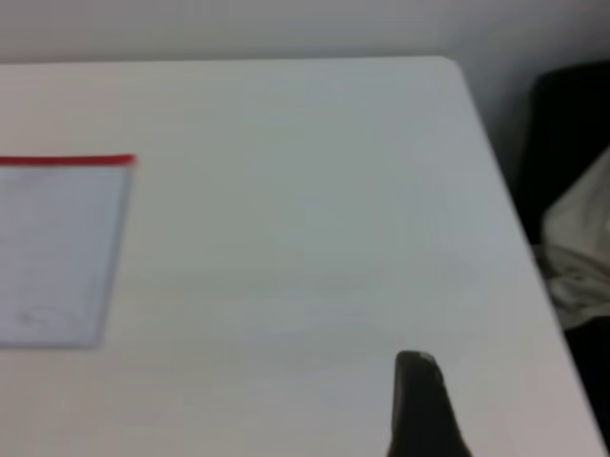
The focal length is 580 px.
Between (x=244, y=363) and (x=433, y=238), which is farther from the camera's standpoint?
(x=433, y=238)

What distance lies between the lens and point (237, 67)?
77.0cm

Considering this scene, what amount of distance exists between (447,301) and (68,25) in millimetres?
567

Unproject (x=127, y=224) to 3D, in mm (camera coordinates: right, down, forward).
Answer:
(-182, -10, 612)

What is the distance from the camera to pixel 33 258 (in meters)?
0.585

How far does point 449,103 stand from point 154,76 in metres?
0.378

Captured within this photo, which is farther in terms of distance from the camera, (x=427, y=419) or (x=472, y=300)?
(x=472, y=300)

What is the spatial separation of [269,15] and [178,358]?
0.448 m

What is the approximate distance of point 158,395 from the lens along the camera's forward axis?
0.504 metres

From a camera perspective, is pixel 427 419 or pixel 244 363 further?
pixel 244 363

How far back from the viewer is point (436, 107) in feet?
2.397

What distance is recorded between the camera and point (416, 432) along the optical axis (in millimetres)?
93

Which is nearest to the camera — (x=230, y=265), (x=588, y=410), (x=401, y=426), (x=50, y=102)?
(x=401, y=426)

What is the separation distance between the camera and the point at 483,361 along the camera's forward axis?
1.730 feet

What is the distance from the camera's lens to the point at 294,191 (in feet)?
2.111

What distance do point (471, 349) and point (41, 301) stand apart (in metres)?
0.405

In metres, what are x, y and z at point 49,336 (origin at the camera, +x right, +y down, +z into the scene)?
(-0.229, 0.095, 0.535)

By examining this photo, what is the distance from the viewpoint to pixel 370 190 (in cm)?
64.6

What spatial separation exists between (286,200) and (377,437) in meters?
0.267

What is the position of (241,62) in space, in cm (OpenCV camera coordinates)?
(-7.8, -22.8, 77.5)

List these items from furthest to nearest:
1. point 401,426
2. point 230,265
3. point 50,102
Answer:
point 50,102 > point 230,265 > point 401,426

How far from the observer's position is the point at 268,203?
633mm

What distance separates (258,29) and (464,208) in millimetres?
353
